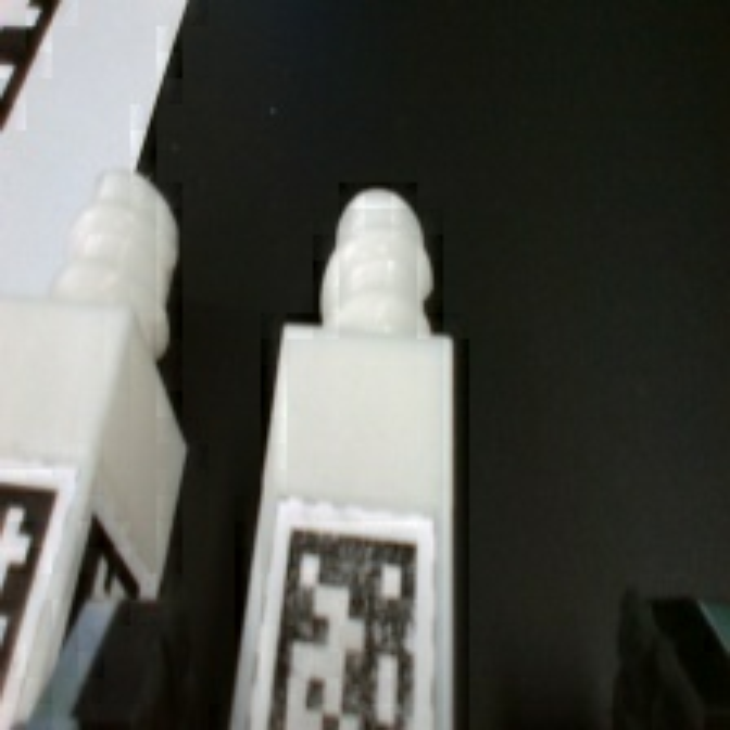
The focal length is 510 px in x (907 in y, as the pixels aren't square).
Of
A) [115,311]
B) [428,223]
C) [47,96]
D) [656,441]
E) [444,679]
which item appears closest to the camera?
[444,679]

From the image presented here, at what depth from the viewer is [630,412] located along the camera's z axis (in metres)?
0.119

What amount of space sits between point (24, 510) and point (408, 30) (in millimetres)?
132

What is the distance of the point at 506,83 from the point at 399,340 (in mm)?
88

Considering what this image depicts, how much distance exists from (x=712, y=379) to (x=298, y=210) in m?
0.106

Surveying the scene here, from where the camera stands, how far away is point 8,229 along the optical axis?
146mm

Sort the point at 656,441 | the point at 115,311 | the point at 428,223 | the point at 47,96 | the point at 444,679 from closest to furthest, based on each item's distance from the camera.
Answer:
1. the point at 444,679
2. the point at 115,311
3. the point at 656,441
4. the point at 428,223
5. the point at 47,96

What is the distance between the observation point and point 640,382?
12.2 cm

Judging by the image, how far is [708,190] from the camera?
14.1 cm

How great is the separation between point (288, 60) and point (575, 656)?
0.127 meters

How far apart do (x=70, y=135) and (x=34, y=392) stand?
0.087 m

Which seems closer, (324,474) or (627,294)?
(324,474)

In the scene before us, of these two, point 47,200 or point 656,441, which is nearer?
point 656,441

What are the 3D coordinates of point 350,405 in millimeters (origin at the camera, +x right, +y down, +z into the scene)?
(-3, 4, 87)

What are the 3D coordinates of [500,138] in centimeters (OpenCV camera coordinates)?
(3.8, -3.6, 15.0)

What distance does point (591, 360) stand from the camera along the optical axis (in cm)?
12.4

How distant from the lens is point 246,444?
0.391 ft

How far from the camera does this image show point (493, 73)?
0.160 m

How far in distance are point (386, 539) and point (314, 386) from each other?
0.065 ft

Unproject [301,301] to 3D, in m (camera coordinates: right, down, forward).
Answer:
(-0.018, -0.008, 0.133)

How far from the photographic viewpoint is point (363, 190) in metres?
0.145

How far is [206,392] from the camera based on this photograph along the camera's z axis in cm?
12.4

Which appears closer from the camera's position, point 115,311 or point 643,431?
point 115,311
